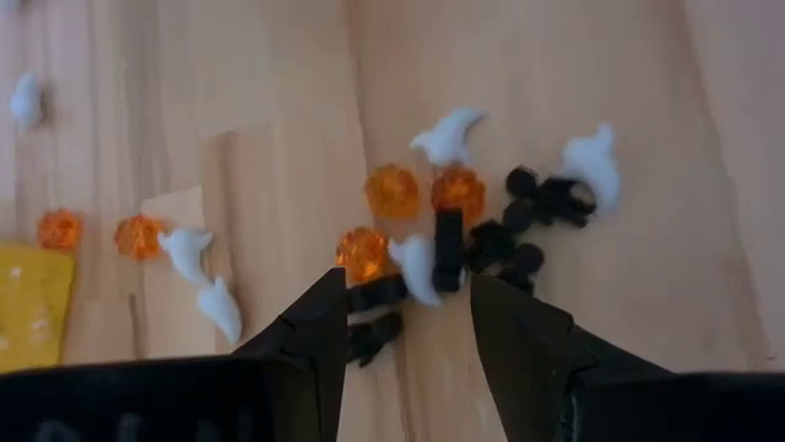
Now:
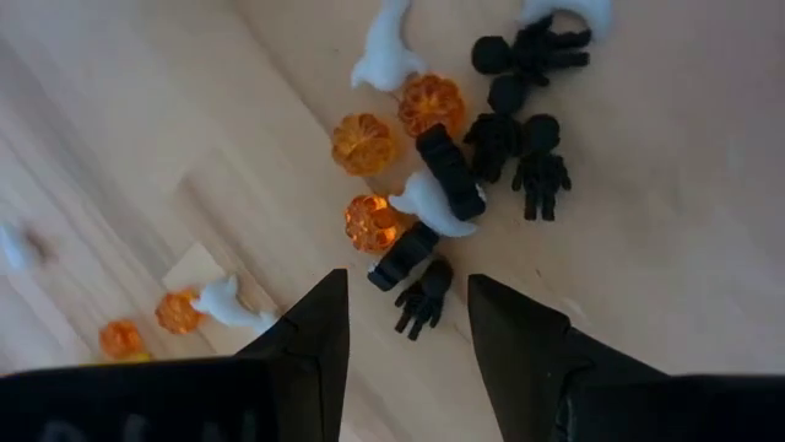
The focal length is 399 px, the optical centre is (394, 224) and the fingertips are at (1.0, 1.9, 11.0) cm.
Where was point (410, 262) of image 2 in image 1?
[376, 301]
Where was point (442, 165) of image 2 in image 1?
[444, 239]
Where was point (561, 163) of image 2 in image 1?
[531, 288]
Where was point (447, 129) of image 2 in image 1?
[463, 215]
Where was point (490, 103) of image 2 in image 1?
[503, 215]
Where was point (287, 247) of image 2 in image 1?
[276, 236]
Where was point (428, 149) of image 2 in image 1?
[441, 222]
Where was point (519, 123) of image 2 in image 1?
[515, 242]
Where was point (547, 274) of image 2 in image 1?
[475, 371]
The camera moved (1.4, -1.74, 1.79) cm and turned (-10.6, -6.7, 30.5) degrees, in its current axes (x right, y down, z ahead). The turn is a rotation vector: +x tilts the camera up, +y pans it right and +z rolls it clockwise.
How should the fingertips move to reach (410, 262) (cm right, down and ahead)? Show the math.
Match in image 1: (376, 301)
Lens distortion: small
With the camera's turn undone = (376, 301) rotated by (10.6, 6.7, -30.5) degrees = (443, 216)
Shift in y = 216 − 262 = -46 px
Pixels from centre = 216 − 224 = -8 px
Depth = (focal length × move down − pixels from centre × move ahead) / shift = (399 × (-1.74) − (-8) × 1.79) / (-46) = (-694.26 − (-14.32)) / (-46) = -679.94 / (-46) = 14.8 cm
Right of the camera = (x − centre x) × depth / focal length = (410 − 394) × 14.8 / 399 = 0.6 cm
Down from the camera = (y − centre y) × depth / focal length = (262 − 224) × 14.8 / 399 = 1.4 cm
From the fingertips = (right, down, depth) − fingertips = (0.6, 1.4, 14.8) − (1.0, 1.9, 11.0) = (-0.4, -0.5, 3.8) cm
Would closing now pinch that exact spot? no
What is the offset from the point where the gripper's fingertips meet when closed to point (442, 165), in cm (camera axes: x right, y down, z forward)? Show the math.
Match in image 1: (444, 239)
Lens distortion: small
With the camera's turn undone = (444, 239) rotated by (10.6, 6.7, -30.5) degrees = (472, 126)
Shift in y = 126 − 165 = -39 px
Pixels from centre = 126 − 224 = -98 px
Depth = (focal length × move down − pixels from centre × move ahead) / shift = (399 × (-1.74) − (-98) × 1.79) / (-39) = (-694.26 − (-175.42)) / (-39) = -518.84 / (-39) = 13.3 cm
Right of the camera = (x − centre x) × depth / focal length = (442 − 394) × 13.3 / 399 = 1.6 cm
Down from the camera = (y − centre y) × depth / focal length = (165 − 224) × 13.3 / 399 = -2.0 cm
From the fingertips = (right, down, depth) − fingertips = (1.6, -2.0, 13.3) − (1.0, 1.9, 11.0) = (0.6, -3.9, 2.3) cm
Would closing now pinch that exact spot? no
